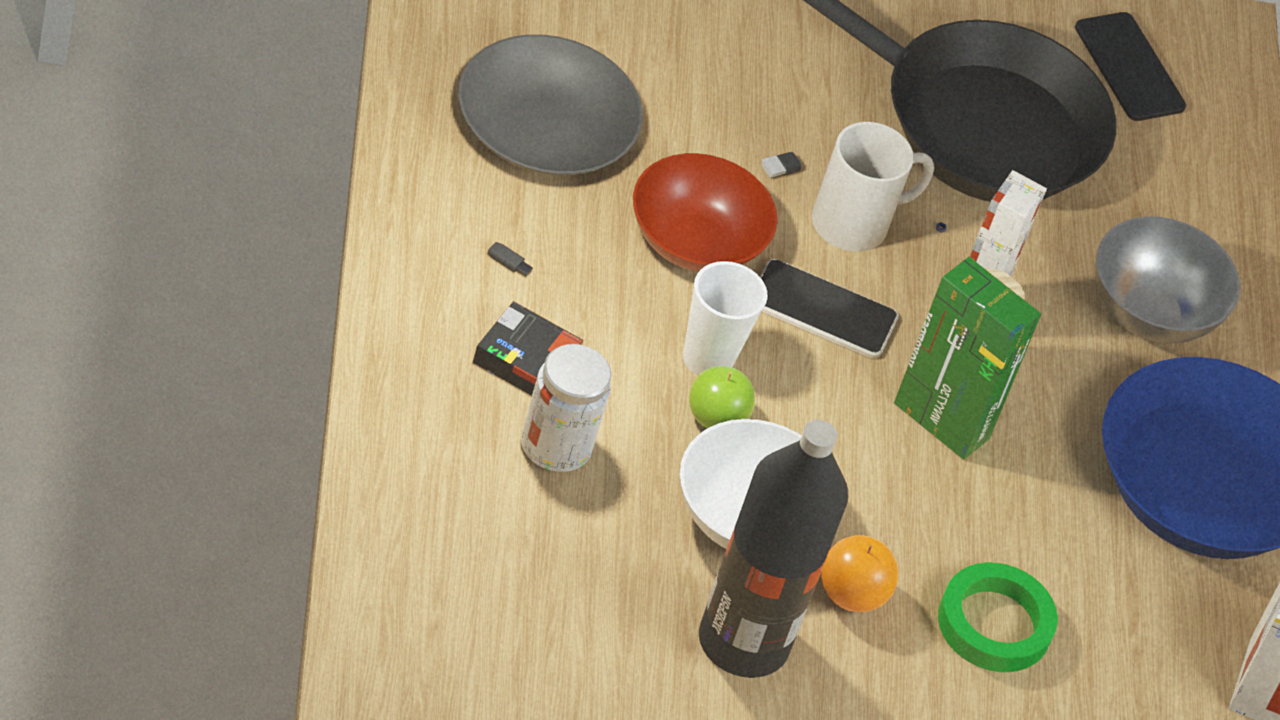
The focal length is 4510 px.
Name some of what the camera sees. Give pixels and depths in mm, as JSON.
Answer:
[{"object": "pan", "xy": [992, 102], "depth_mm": 4690}]

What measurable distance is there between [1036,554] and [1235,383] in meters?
0.306

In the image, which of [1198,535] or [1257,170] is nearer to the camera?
[1198,535]

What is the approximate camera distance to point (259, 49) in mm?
5769

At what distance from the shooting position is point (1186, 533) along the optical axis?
437.0 centimetres

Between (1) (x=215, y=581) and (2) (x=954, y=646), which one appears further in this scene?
(1) (x=215, y=581)

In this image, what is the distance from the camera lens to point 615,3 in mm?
4678

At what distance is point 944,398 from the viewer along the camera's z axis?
4.349 m

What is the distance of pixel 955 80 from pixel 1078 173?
0.171 meters

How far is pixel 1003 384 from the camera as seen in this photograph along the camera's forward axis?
4.311m

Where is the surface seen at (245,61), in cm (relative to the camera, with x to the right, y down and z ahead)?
(-50.3, -38.1, 575.1)

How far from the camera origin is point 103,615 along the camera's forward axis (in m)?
5.162

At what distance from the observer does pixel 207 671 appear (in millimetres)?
5141

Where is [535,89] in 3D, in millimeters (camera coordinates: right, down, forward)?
(-106, -274, 4571)

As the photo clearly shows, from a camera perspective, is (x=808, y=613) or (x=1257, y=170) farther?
(x=1257, y=170)

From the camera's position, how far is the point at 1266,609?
4263 millimetres

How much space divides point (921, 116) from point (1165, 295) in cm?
31.8

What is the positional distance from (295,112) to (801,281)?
1396 millimetres
